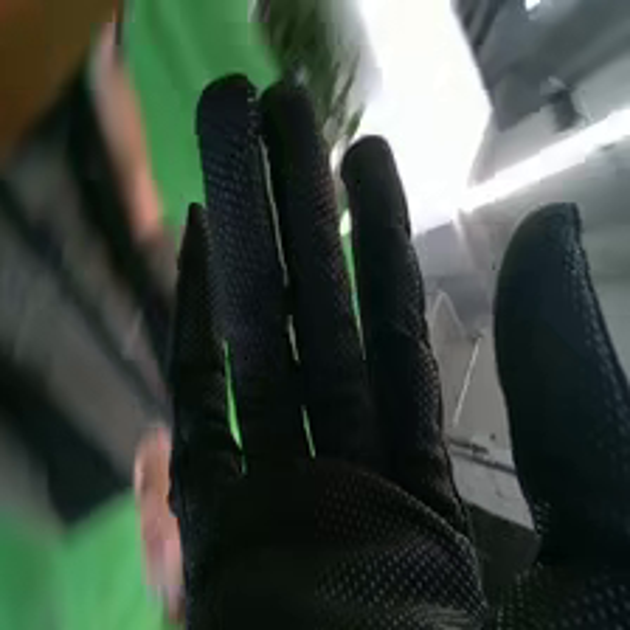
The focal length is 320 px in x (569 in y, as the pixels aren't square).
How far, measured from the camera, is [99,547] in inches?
44.01

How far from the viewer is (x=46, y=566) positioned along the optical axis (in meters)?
1.05

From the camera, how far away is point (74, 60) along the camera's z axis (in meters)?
0.39

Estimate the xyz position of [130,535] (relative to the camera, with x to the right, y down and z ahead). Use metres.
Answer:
(-0.692, 0.464, 1.165)

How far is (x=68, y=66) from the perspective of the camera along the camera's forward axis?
0.39 metres

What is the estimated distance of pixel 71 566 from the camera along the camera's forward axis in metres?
1.08

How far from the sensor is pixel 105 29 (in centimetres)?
41.2

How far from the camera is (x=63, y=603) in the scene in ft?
3.49

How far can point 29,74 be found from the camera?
341 mm

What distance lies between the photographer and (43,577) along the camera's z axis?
3.426ft
